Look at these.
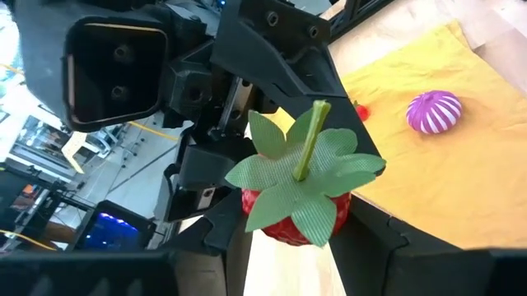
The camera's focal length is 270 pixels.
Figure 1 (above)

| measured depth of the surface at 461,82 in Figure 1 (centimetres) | 33 |
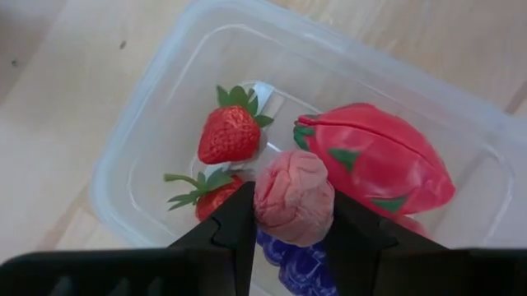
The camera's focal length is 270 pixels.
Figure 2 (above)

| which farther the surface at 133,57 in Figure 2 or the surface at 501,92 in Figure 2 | surface at 133,57 in Figure 2 |
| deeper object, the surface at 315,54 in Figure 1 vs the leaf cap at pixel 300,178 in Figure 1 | surface at 315,54 in Figure 1 |
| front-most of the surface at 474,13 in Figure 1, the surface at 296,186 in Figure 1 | surface at 296,186 in Figure 1 |
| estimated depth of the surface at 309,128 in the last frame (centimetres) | 12 |
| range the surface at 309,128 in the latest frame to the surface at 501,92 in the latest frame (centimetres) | 12 |
